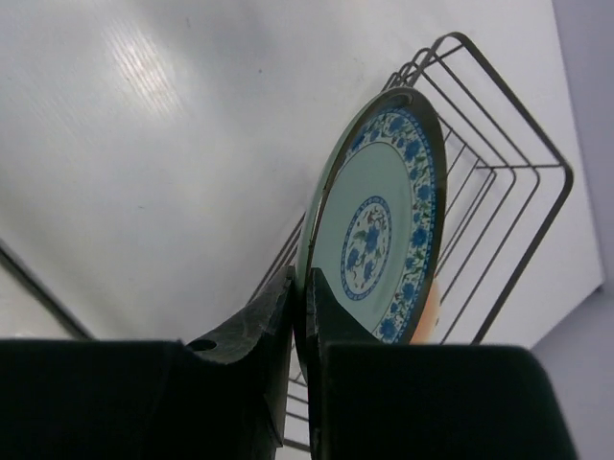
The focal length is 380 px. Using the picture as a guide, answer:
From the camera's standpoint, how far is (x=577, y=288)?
662 millimetres

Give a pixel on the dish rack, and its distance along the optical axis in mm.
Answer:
[499, 192], 539 mm

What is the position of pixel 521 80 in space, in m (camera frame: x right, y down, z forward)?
(0.283, -0.203, 0.512)

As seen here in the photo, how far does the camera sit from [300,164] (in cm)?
41.4

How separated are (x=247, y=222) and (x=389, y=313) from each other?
22.3 cm

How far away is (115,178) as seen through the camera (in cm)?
34.9

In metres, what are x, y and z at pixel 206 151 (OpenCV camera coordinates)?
(-0.108, -0.075, 0.375)

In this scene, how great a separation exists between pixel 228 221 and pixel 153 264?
8.6cm

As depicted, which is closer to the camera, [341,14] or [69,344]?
[69,344]

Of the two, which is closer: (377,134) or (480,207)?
(377,134)

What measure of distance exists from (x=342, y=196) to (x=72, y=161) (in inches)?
11.17

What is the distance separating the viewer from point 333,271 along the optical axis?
177 mm

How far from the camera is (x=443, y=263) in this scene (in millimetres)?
519

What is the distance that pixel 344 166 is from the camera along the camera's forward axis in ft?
0.55

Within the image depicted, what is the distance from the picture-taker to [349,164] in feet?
0.56

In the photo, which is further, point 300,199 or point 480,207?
point 480,207

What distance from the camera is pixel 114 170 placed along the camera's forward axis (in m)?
0.35

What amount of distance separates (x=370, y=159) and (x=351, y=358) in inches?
6.21
